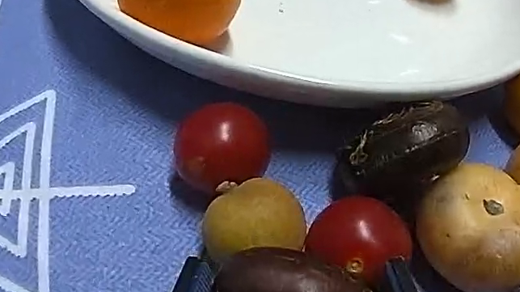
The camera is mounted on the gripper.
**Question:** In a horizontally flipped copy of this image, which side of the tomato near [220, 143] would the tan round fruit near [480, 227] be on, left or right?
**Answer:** left

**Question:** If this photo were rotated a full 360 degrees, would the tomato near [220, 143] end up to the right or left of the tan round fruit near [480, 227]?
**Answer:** left

